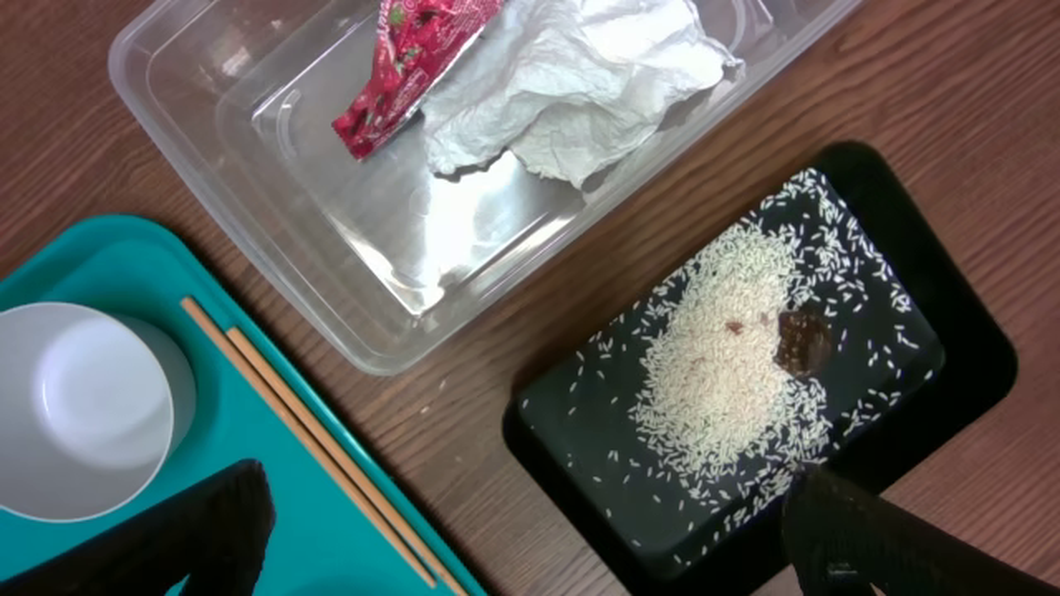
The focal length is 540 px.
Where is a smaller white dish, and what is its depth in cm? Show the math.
Location: (96, 381)
Edge pixels: (97, 312), (97, 515)
Size in pixels = 515 - 312 = 203 px
Actual size ≈ 11.5 cm
Depth = focal length × actual size / size in pixels = 540 × 11.5 / 203 = 30.6 cm
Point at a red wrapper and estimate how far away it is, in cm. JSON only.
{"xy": [428, 27], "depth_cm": 28.7}
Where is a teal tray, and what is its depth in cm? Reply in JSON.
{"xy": [120, 267], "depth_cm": 32.5}
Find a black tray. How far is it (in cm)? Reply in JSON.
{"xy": [888, 446], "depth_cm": 34.9}
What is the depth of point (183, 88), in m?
0.253
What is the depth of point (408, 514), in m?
0.343
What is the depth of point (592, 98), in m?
0.273
